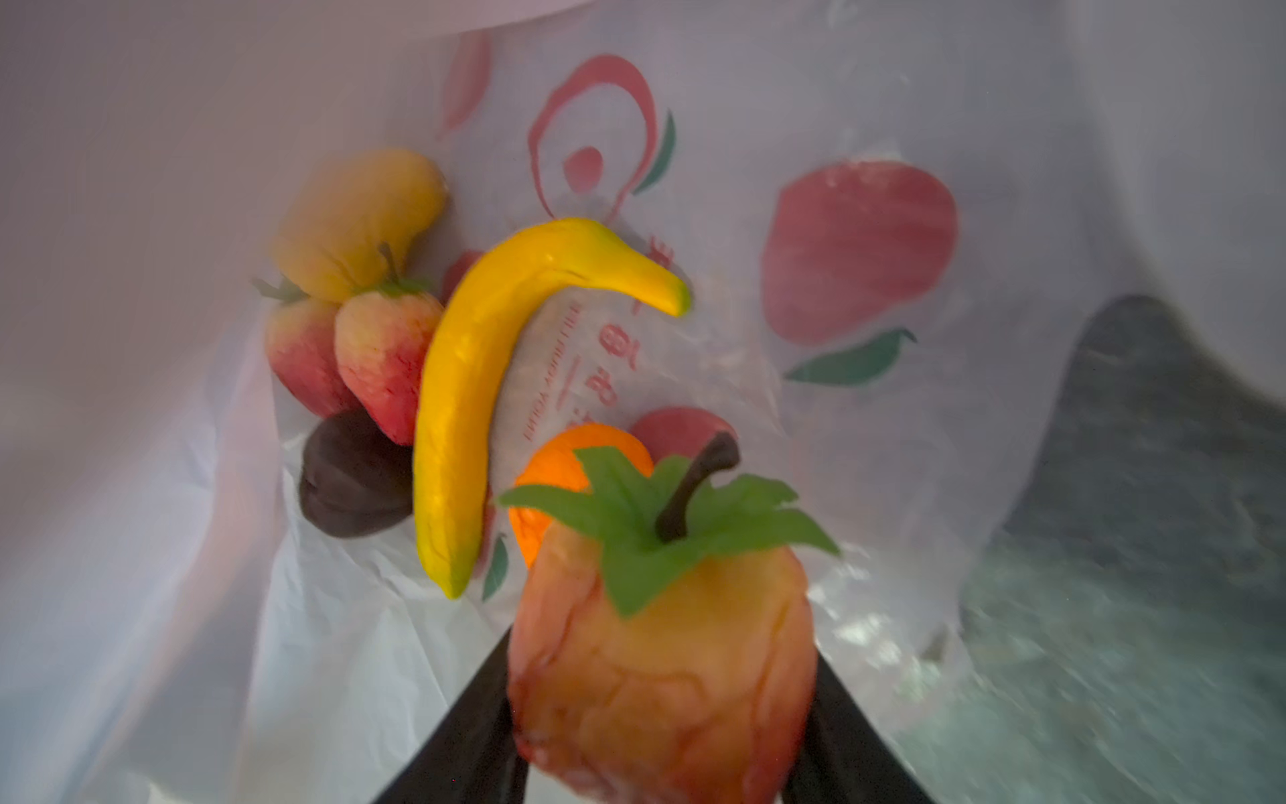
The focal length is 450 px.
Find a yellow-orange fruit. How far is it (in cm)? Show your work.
Location: (355, 216)
Opposite edges: (308, 295), (407, 150)
Size in the image = sqrt((407 - 308)^2 + (295 - 150)^2) = 176 px
Physical size: about 8.0 cm
Distance = focal length * physical size / size in the image = 450 * 8.0 / 176 = 20.5 cm
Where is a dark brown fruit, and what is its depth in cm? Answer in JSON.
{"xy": [348, 480], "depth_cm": 21.4}
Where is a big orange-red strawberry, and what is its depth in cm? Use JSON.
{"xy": [667, 703], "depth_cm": 5.9}
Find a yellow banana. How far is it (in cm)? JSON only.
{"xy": [472, 388], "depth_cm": 20.2}
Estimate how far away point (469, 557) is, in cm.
22.3
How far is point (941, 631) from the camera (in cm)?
13.8
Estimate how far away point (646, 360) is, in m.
0.18
